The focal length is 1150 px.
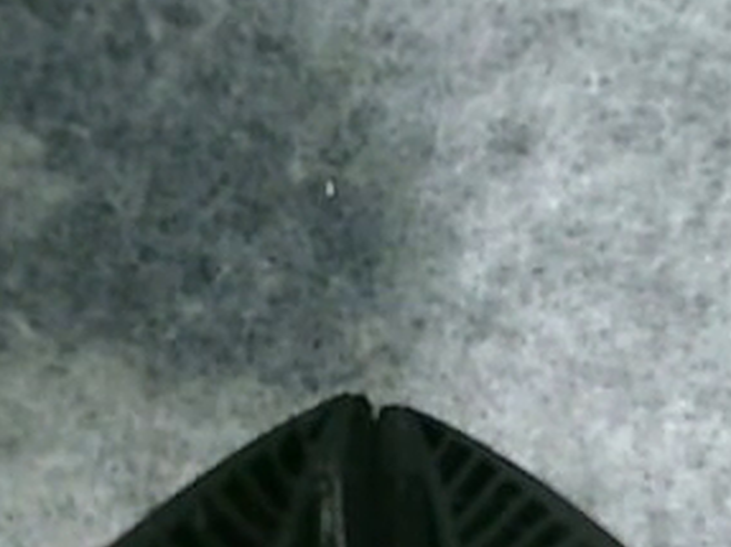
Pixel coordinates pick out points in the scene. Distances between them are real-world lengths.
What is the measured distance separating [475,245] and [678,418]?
1.26 inches

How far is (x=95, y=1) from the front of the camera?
5.23 inches

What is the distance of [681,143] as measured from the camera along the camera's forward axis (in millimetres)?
129

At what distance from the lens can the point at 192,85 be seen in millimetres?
134

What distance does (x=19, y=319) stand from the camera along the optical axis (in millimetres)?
141

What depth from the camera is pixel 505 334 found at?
136 millimetres

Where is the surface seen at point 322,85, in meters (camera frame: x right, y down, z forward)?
(-0.005, -0.021, 0.132)

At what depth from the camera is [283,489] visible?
114 millimetres

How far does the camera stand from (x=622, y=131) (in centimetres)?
12.9

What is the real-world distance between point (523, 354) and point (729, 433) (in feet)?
0.087

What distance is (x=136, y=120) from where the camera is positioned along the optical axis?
0.443 feet

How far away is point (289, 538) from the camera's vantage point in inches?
4.21

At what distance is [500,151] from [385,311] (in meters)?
0.023

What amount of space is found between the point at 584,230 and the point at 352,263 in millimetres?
27

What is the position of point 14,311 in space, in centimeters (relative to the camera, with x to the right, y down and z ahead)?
(-4.1, 0.4, 14.1)

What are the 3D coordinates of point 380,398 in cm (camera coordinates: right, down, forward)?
(0.2, 1.5, 13.9)

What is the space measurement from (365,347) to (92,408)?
0.033 m
